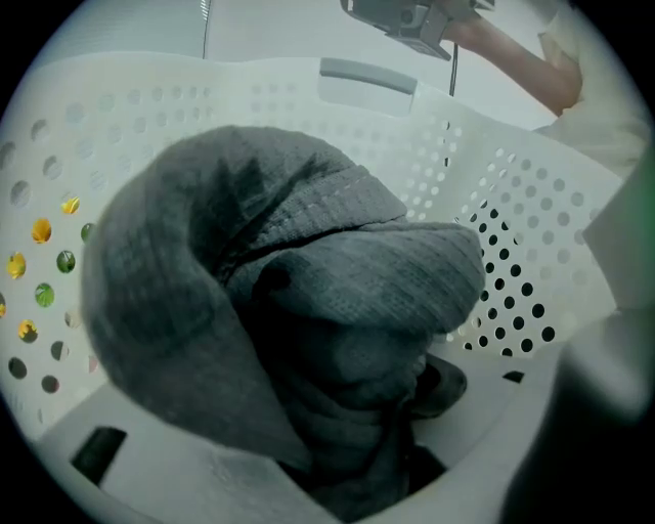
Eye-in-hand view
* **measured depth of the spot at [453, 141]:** 56.0cm
